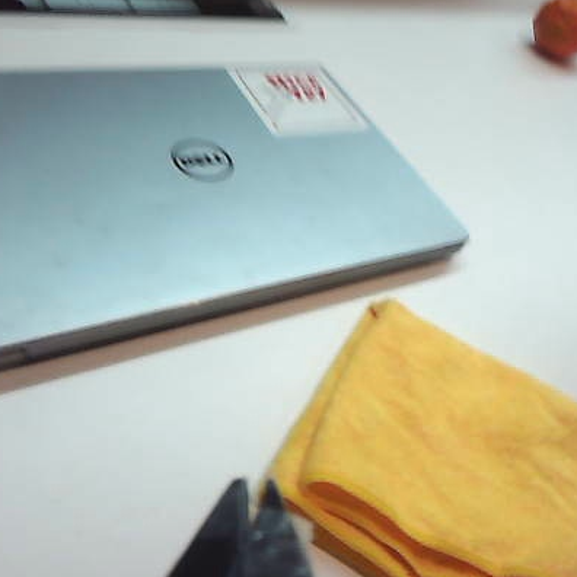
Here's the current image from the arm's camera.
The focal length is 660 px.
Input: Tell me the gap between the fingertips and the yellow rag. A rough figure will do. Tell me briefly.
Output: Close to 0.25 m.
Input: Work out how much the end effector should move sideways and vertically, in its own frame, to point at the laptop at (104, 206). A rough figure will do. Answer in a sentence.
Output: Move the gripper 0.12 m to the left and 0.09 m down.
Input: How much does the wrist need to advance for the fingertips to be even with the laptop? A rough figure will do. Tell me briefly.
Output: About 0.28 m along the axis.
